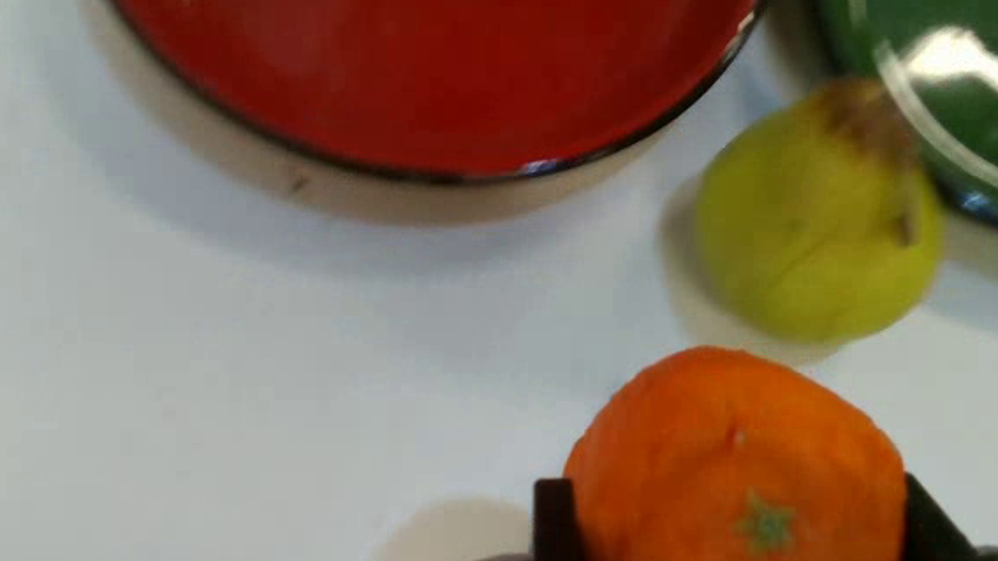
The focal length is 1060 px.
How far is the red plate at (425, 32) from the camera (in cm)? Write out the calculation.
Real size ≈ 19.5 cm
Edge pixels: (152, 51), (736, 51)
Size in the image = 736 − 152 = 584 px
Distance from the camera = focal length × real size / size in the image = 1060 × 19.5 / 584 = 35.4 cm
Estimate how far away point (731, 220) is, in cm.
34.1
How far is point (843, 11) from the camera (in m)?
0.40
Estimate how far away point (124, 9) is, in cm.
34.1
